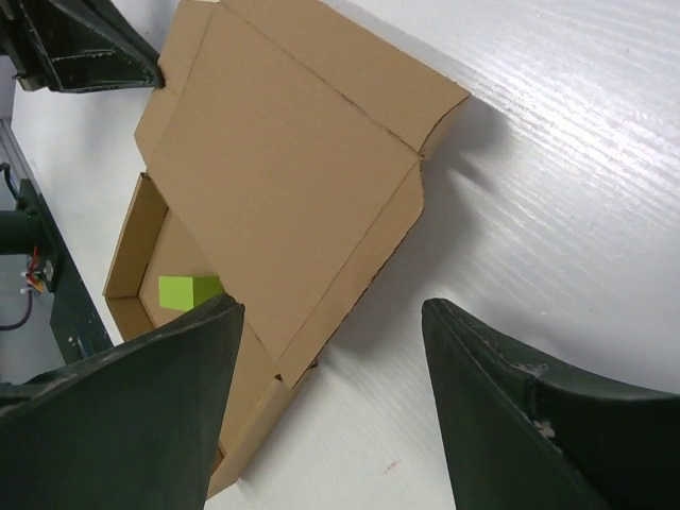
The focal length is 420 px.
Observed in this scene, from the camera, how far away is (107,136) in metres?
0.43

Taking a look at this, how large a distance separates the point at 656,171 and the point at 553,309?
59 millimetres

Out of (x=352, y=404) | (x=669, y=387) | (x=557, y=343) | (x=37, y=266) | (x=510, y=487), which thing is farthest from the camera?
(x=37, y=266)

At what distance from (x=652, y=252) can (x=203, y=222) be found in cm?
23.0

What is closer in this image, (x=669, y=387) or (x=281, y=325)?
(x=669, y=387)

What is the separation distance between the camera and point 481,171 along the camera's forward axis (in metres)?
0.18

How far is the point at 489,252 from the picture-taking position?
0.577 ft

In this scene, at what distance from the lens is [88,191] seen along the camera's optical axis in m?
0.47

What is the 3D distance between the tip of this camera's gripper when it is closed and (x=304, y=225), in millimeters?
67

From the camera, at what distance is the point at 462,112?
0.593 ft

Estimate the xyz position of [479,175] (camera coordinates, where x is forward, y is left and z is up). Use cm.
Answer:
(17.7, -6.1, 3.2)

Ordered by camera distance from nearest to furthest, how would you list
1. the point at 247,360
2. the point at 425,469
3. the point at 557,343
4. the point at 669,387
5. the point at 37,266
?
the point at 669,387, the point at 557,343, the point at 425,469, the point at 247,360, the point at 37,266

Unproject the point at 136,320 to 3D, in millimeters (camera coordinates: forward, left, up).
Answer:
(373, 181, -62)

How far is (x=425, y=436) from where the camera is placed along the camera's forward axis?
0.659ft

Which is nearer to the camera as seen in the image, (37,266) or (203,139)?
(203,139)

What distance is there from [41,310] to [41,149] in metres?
0.24

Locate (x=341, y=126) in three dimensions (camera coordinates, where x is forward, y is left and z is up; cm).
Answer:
(19.3, -0.2, 5.8)

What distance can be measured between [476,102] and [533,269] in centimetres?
7.4

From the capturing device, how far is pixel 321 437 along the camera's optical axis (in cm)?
24.7

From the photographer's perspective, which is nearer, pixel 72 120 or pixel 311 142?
pixel 311 142

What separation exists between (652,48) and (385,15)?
4.57 inches

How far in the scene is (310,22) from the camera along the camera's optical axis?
0.21m

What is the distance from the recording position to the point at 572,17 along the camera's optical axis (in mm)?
152

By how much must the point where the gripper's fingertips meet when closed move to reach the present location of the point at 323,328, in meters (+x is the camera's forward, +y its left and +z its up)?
(0.050, 0.004, -0.018)

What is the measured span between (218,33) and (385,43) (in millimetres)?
127

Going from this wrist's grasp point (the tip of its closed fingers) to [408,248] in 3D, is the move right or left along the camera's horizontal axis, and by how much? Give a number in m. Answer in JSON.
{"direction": "right", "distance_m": 0.037}

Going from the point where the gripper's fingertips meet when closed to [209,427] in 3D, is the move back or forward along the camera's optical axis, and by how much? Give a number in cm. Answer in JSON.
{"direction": "back", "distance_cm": 3.6}
